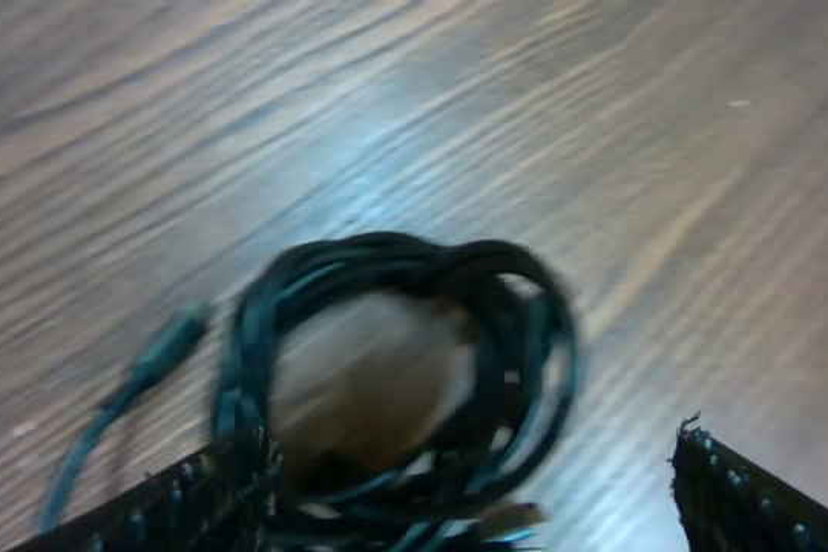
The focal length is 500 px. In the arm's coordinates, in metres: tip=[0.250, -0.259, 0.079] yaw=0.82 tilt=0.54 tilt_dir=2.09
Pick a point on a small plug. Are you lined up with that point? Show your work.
Small plug: pixel (180, 328)
Spot straight below the gripper: (435, 382)
Error right in the picture ~ -0.087 m
Error up in the picture ~ 0.019 m
Picture right, in the arm's axes = (cos(yaw), sin(yaw)) = (cos(0.82), sin(0.82)) = (0.682, 0.731)
Picture up, in the arm's axes = (-sin(yaw), cos(yaw)) = (-0.731, 0.682)
Move = error right * picture right + error up * picture up = -0.087 * (0.682, 0.731) + 0.019 * (-0.731, 0.682) = (-0.073, -0.051) m
New position = tip + move = (0.250, -0.259) + (-0.073, -0.051) = (0.177, -0.310) m
Length of the move = sqrt((-0.073)**2 + (-0.051)**2) = 0.089 m
Lined up (within 0.02 m)? 0.089 >= 0.02, so no
